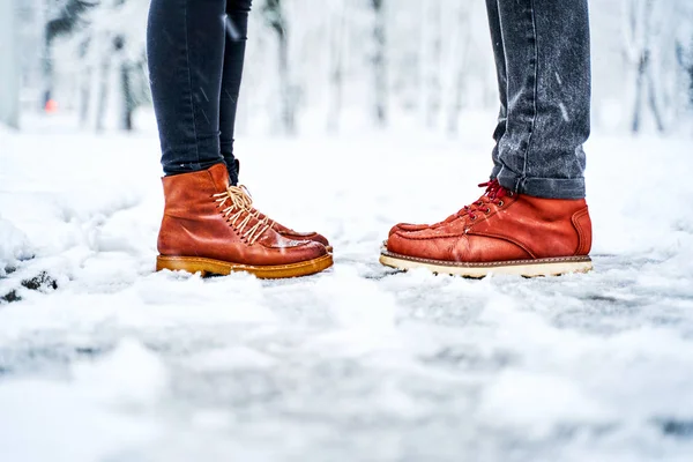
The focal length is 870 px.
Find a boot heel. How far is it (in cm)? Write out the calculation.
Position in the image: (181, 265)
Opposite edges: (156, 261), (208, 270)
Size in the image = √((208 - 156)² + (270 - 261)²) = 53 px
Real size ≈ 7.4 cm
Depth = focal length · real size / size in the image = 870 · 7.4 / 53 = 121.5 cm
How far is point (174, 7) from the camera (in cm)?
116.4
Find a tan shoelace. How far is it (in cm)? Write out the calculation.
Position in the image: (243, 213)
Opposite edges: (225, 191), (260, 236)
Size in the image = √((260 - 225)² + (236 - 191)²) = 57 px
Real size ≈ 8.1 cm
Depth = focal length · real size / size in the image = 870 · 8.1 / 57 = 123.6 cm
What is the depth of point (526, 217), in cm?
124.3
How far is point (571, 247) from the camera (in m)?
1.24
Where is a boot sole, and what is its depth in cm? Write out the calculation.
Position in the image: (493, 266)
Opposite edges: (380, 261), (590, 268)
Size in the image = √((590 - 380)² + (268 - 261)²) = 210 px
Real size ≈ 29.8 cm
Depth = focal length · real size / size in the image = 870 · 29.8 / 210 = 123.5 cm
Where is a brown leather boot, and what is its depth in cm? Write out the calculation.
Position in the image: (500, 239)
Opposite edges: (382, 251), (590, 230)
Size in the image = √((590 - 382)² + (251 - 230)²) = 209 px
Real size ≈ 29.8 cm
Depth = focal length · real size / size in the image = 870 · 29.8 / 209 = 124.0 cm
